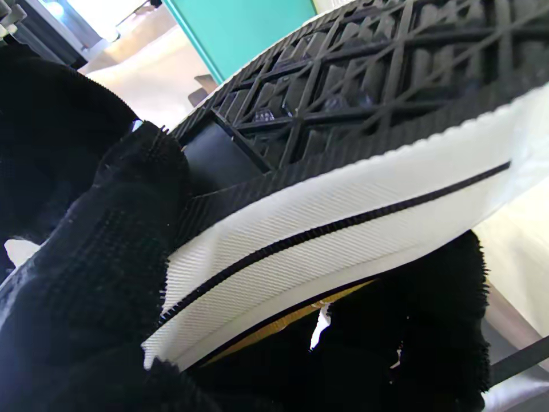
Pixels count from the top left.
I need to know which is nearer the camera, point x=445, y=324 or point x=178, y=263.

point x=178, y=263

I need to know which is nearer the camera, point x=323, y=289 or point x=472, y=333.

point x=323, y=289

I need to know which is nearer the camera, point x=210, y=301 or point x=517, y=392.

point x=210, y=301

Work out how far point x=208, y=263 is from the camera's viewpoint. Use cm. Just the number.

7.9

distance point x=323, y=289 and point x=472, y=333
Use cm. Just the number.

5.8

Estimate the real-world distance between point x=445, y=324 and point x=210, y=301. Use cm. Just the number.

7.8

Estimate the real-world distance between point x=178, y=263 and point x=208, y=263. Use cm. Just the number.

0.8

